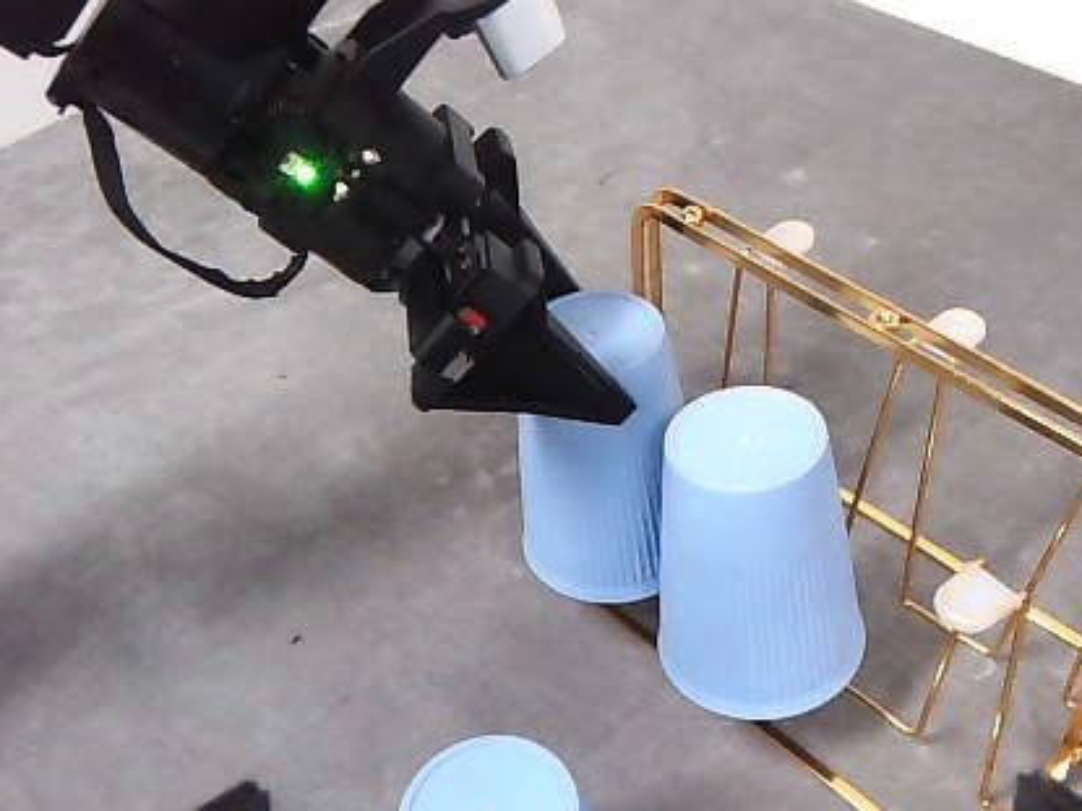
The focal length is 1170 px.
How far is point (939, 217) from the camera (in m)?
0.711
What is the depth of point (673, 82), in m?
0.819
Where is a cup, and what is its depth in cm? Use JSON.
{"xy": [762, 624], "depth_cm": 41.8}
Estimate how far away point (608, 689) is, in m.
0.512
